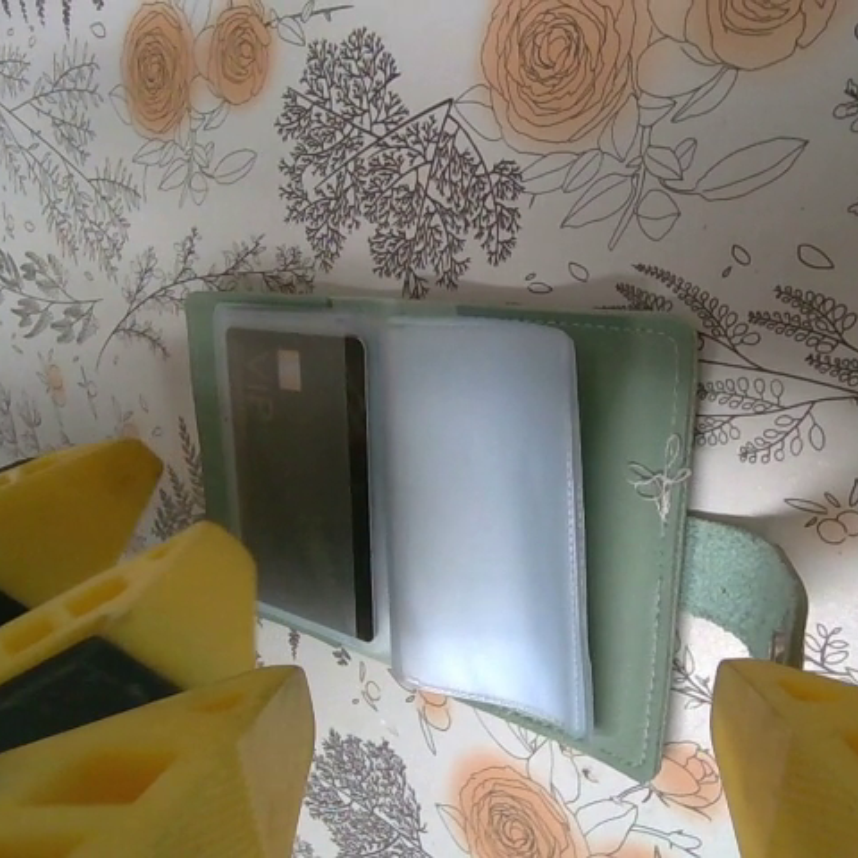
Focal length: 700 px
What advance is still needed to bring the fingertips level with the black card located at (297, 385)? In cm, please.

About 10.9 cm.

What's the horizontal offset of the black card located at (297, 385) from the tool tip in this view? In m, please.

0.057 m to the left.

